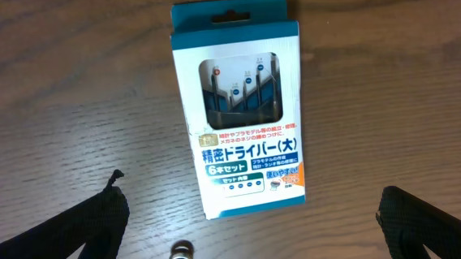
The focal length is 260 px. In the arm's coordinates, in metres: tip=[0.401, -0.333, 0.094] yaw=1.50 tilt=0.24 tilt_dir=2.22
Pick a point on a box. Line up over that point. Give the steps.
Box: pixel (234, 38)
Going straight down, the gripper lands at: (228, 132)
Gap right in the picture ≈ 0.004 m
Gap up in the picture ≈ 0.058 m
Picture right, in the arm's axes = (cos(yaw), sin(yaw)) = (cos(1.50), sin(1.50)) = (0.071, 0.997)
Picture up, in the arm's axes = (-sin(yaw), cos(yaw)) = (-0.997, 0.071)
Move = gap right · picture right + gap up · picture up = 0.004 · (0.071, 0.997) + 0.058 · (-0.997, 0.071) = (-0.058, 0.008) m
Target = tip + move = (0.401, -0.333) + (-0.058, 0.008) = (0.343, -0.325) m
Length of the move = √((-0.058)² + 0.008²) = 0.059 m
Lined up to begin with (within 0.02 m)? 0.059 ≥ 0.02, so no
